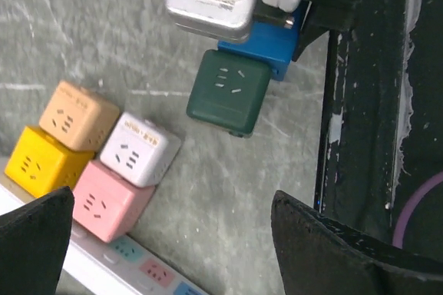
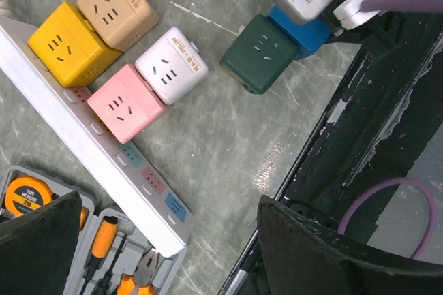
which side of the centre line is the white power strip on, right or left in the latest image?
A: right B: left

B: left

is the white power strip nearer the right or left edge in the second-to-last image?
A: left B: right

A: left

